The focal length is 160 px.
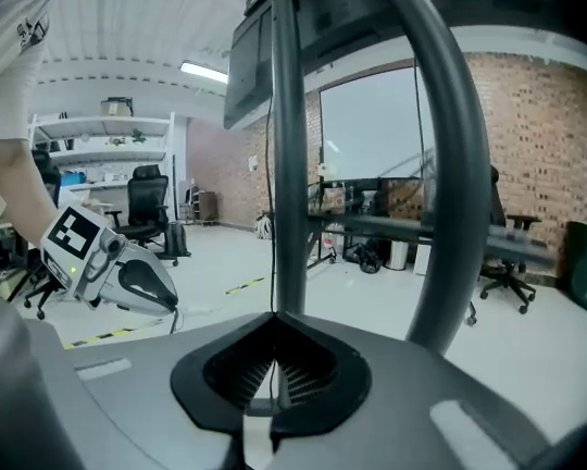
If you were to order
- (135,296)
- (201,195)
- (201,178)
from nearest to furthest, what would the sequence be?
(135,296) → (201,195) → (201,178)

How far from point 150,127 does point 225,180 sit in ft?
7.847

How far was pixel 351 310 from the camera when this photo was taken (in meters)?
0.951

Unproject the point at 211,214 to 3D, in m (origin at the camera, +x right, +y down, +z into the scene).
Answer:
(-2.384, -0.591, 4.407)

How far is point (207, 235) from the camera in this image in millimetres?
3200

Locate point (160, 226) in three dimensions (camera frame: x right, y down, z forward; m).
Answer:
(-1.312, -0.080, 1.325)

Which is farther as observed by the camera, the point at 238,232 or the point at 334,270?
the point at 238,232

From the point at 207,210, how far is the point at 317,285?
420.7 centimetres

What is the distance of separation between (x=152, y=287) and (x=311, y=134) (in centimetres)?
268.8

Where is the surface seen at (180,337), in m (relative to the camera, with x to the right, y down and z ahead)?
(-0.053, 0.050, 0.060)

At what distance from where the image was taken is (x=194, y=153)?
16.002ft

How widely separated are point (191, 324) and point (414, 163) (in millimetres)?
1726

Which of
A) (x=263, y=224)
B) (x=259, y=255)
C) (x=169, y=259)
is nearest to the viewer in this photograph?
(x=169, y=259)

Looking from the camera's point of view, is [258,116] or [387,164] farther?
[258,116]

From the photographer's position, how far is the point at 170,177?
5.643ft

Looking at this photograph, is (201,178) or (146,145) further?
(201,178)

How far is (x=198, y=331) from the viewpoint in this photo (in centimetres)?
7.0

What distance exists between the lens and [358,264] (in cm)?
170.9

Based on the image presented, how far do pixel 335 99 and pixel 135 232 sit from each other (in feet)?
6.980

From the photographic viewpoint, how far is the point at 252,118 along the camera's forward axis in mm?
2947

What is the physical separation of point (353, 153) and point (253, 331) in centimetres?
142.9

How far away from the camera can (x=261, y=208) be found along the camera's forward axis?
10.604 feet

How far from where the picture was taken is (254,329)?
3.34 inches
